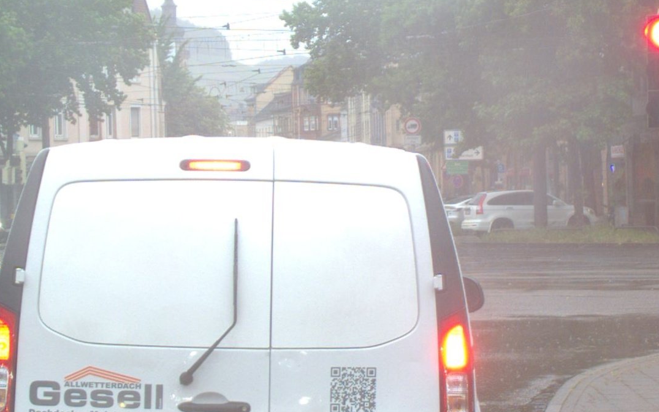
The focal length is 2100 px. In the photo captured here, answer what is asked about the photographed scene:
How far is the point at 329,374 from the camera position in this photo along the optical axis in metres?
6.82

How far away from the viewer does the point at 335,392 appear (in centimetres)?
684

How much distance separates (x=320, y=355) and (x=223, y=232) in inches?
20.1

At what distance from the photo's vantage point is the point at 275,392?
6827mm

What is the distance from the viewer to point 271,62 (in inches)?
271

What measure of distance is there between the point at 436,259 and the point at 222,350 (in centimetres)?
76

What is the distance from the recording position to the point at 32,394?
270 inches

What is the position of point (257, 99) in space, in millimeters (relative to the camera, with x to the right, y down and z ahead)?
(-237, -348, 6906)

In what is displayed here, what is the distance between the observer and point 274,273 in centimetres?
686

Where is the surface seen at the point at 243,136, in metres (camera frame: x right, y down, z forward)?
(-0.28, -0.23, 6.87)

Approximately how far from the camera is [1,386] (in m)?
6.87

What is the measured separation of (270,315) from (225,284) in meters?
0.17

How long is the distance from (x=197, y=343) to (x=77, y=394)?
16.9 inches

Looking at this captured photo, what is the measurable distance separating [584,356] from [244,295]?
112 centimetres

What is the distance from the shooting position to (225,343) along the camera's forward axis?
683cm

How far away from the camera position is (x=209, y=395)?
6840 mm

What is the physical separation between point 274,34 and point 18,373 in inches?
54.7

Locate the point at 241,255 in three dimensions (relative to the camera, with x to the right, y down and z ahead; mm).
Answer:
(-287, 160, 6846)
